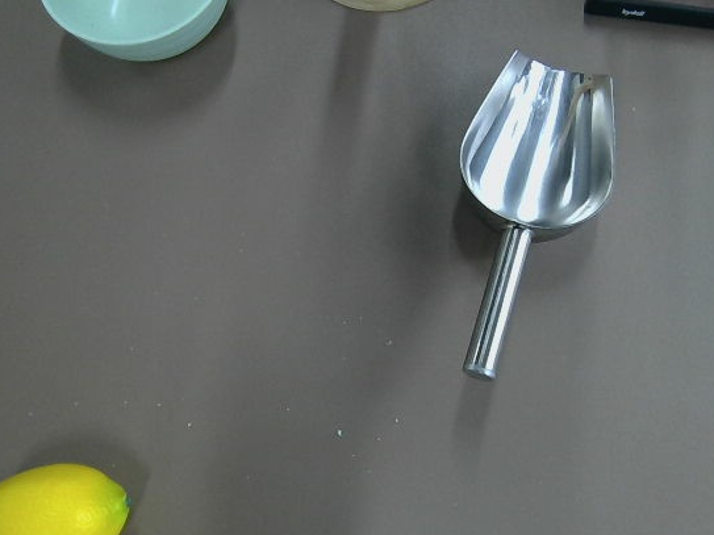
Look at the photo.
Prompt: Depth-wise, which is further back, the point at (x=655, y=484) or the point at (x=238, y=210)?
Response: the point at (x=238, y=210)

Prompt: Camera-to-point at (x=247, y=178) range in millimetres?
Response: ~436 mm

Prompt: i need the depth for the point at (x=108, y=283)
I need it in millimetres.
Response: ~424 mm

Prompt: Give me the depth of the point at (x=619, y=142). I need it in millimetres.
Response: ~422 mm

